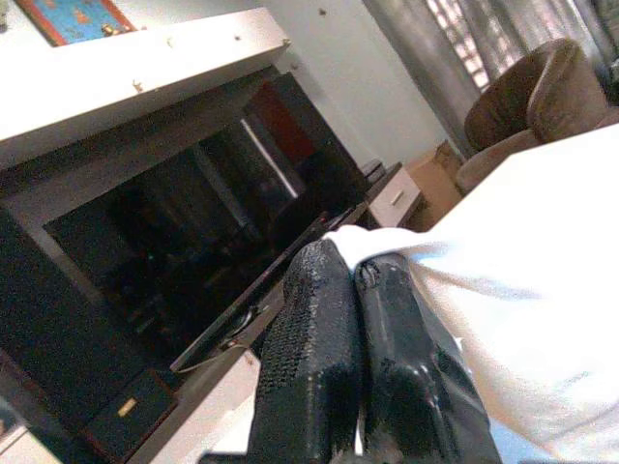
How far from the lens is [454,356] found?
0.07 m

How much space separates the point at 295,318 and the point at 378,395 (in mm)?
18

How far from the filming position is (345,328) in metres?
0.07

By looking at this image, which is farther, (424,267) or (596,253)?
(596,253)

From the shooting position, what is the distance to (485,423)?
0.06 m

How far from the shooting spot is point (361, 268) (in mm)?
81

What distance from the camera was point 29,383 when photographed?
0.95 meters

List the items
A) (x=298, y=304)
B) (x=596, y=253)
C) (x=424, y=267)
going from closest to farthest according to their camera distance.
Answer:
(x=298, y=304)
(x=424, y=267)
(x=596, y=253)

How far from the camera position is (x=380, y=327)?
6.4cm

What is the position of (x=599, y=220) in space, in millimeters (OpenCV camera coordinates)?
(360, -11, 487)

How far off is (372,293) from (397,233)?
0.087ft

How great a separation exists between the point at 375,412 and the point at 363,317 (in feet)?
0.05

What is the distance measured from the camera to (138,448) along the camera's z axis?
3.381ft

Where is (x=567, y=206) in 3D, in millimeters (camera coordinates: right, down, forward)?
(373, -34, 568)

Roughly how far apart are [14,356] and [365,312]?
118.2 cm

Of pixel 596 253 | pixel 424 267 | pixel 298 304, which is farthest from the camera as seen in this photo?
pixel 596 253

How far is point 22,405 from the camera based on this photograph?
3.346 feet

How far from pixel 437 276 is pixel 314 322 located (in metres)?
0.04

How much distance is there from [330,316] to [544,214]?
2.088 feet

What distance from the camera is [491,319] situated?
0.10 meters

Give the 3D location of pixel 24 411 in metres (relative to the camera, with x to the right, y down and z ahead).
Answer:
(-0.760, 0.482, 1.036)

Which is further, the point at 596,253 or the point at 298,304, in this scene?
the point at 596,253
